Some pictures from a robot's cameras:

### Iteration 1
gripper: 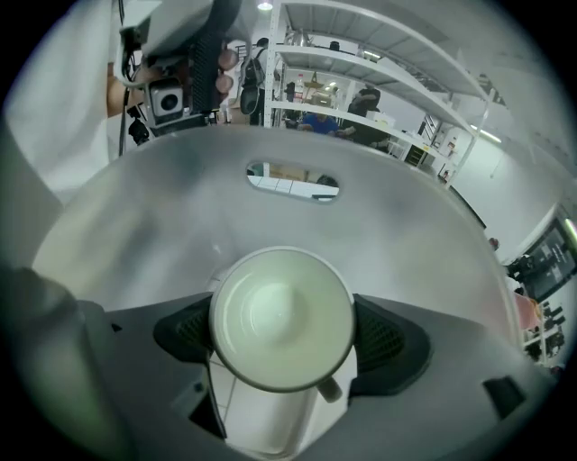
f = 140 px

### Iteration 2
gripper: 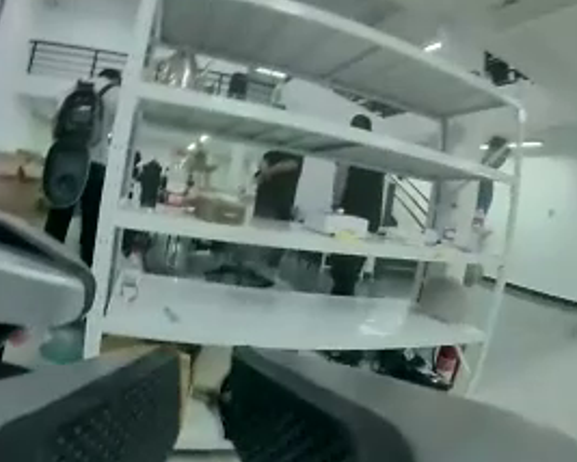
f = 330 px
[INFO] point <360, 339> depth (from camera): 143cm
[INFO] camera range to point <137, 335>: 102cm
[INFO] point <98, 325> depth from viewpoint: 96cm
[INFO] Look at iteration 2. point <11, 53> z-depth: 417cm
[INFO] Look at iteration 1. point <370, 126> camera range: 83cm
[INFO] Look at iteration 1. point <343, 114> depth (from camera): 80cm
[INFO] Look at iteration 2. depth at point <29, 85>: 480cm
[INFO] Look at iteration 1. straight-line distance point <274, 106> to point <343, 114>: 53cm
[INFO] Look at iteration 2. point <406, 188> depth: 538cm
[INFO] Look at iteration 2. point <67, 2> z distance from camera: 471cm
